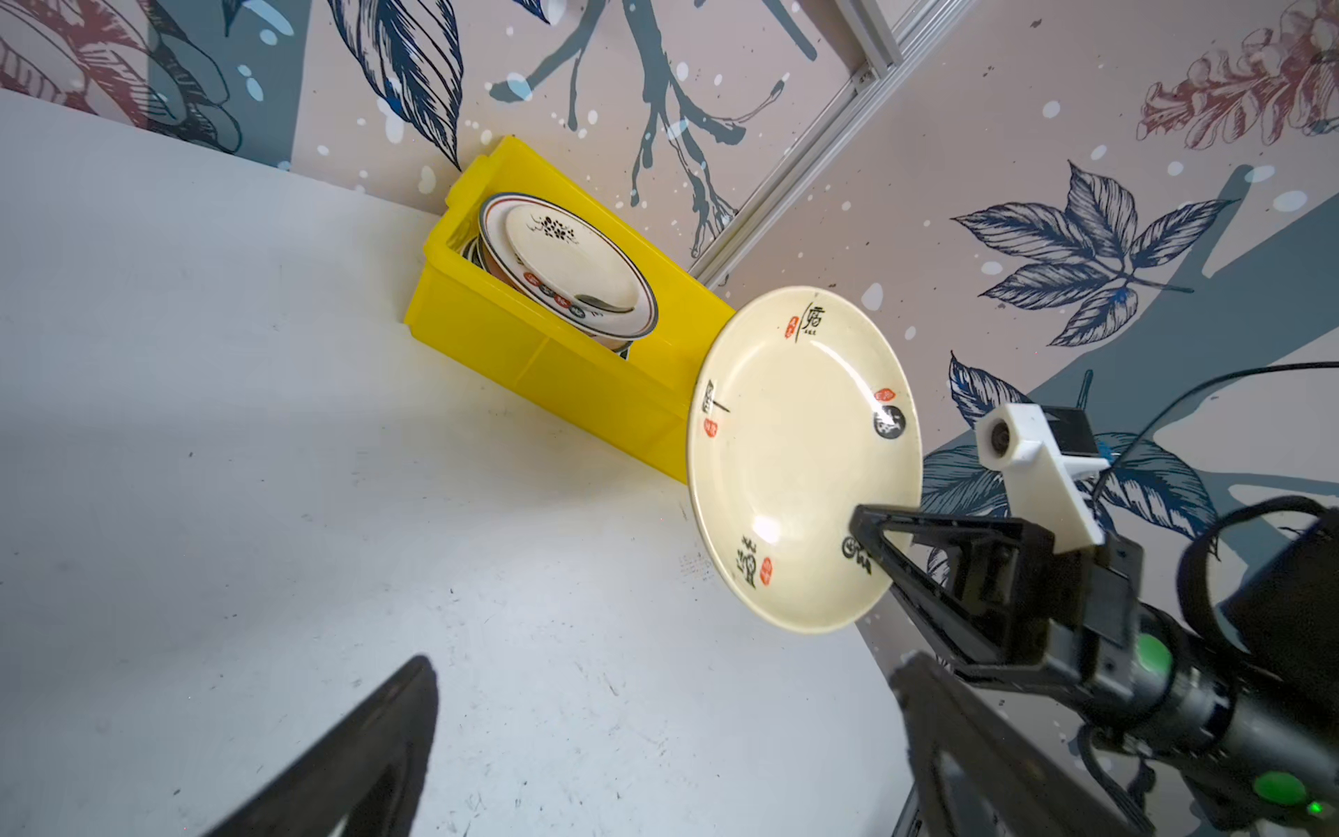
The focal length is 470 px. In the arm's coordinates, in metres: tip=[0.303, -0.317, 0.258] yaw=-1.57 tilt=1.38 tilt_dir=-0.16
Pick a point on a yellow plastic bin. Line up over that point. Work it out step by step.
Yellow plastic bin: pixel (625, 399)
Spot straight below the gripper: below the picture
Gap right in the picture ≈ 0.086 m
Gap up in the picture ≈ 0.296 m
Picture right, in the arm's axes = (cos(yaw), sin(yaw)) = (cos(-1.57), sin(-1.57)) = (0.001, -1.000)
Picture up, in the arm's axes = (-sin(yaw), cos(yaw)) = (1.000, 0.001)
Move = gap right × picture right + gap up × picture up = 0.086 × (0.001, -1.000) + 0.296 × (1.000, 0.001) = (0.296, -0.086) m
Goal = tip + move = (0.303, -0.317) + (0.296, -0.086) = (0.599, -0.403) m
Distance to move = √(0.296² + (-0.086)²) = 0.308 m
Lined up already (within 0.02 m)? 0.308 ≥ 0.02, so no
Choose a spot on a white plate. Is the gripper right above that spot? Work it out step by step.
White plate: pixel (802, 425)
Spot straight below the gripper: below the picture
Gap right in the picture ≈ 0.100 m
Gap up in the picture ≈ 0.142 m
Picture right, in the arm's axes = (cos(yaw), sin(yaw)) = (cos(-1.57), sin(-1.57)) = (0.001, -1.000)
Picture up, in the arm's axes = (-sin(yaw), cos(yaw)) = (1.000, 0.001)
Move = gap right × picture right + gap up × picture up = 0.100 × (0.001, -1.000) + 0.142 × (1.000, 0.001) = (0.142, -0.100) m
Goal = tip + move = (0.303, -0.317) + (0.142, -0.100) = (0.445, -0.417) m
Distance to move = √(0.142² + (-0.100)²) = 0.174 m
Lined up (within 0.02 m)? 0.174 ≥ 0.02, so no
